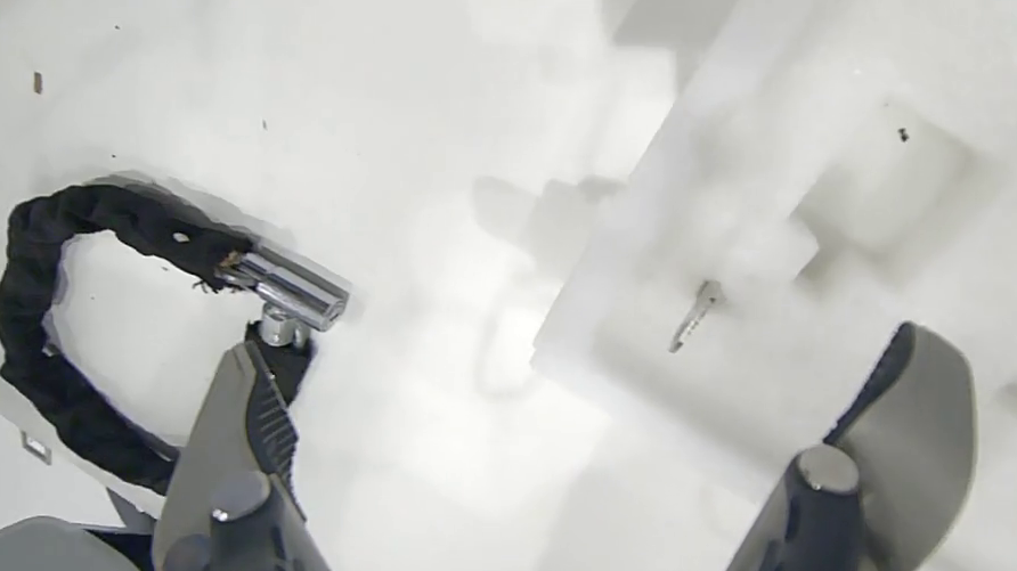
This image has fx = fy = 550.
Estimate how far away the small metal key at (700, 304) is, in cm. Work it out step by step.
Physical size ≈ 2.3 cm
Endpoints: (673, 335), (720, 284)
Size in the image = sqrt((720 - 673)^2 + (335 - 284)^2) = 69 px
Depth = focal length * physical size / size in the image = 550 * 2.3 / 69 = 18.3 cm
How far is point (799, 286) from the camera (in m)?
0.165
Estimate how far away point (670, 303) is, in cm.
17.6
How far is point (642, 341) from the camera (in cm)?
18.4
